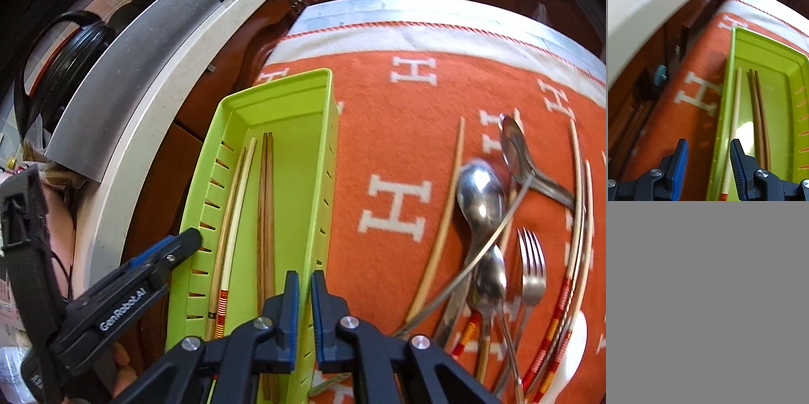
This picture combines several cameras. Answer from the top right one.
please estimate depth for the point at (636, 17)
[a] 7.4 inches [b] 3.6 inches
b
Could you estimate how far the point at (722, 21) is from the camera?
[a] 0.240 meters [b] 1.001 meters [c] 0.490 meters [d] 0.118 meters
a
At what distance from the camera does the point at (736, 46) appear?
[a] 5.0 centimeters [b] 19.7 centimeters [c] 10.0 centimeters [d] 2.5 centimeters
b
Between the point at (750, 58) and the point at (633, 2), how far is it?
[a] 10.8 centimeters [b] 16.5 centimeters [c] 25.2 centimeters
b
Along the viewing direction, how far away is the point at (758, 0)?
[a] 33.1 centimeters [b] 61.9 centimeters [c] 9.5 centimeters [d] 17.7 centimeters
a
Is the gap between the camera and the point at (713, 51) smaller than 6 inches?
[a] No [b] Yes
a
